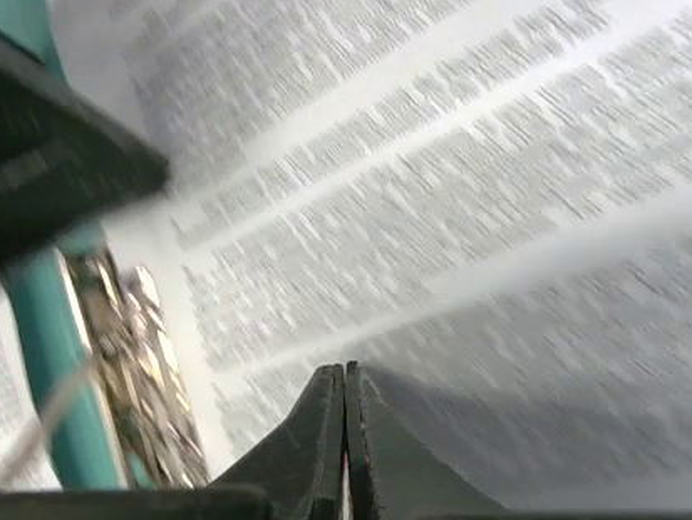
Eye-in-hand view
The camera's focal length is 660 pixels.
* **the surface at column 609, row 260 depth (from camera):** 11.8 cm.
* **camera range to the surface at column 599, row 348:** 12.0 cm.
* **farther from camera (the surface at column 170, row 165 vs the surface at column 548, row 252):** The surface at column 170, row 165.
